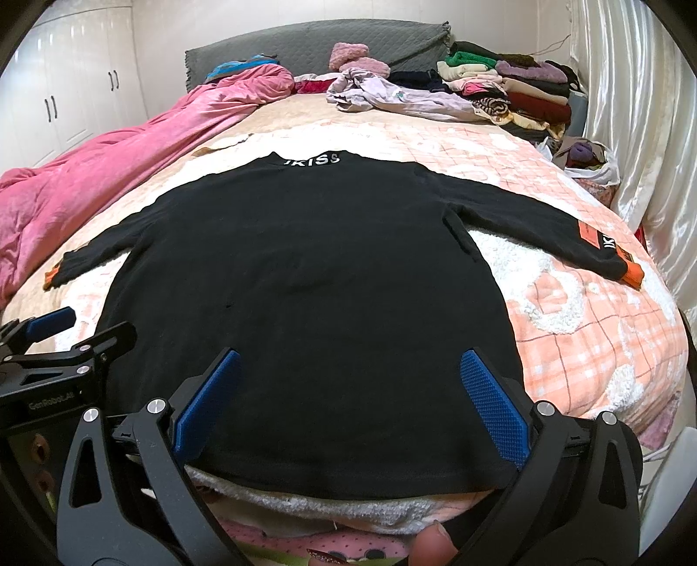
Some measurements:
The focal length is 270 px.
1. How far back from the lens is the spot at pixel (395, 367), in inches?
Maybe 7.1 in.
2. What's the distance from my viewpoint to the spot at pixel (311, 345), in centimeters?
Maybe 19.3 cm.
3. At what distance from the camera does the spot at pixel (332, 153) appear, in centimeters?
41.9 cm, roughly.
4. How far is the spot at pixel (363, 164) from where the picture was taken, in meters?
It's 0.409 m away.
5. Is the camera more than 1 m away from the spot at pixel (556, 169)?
no
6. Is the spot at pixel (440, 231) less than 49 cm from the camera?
yes
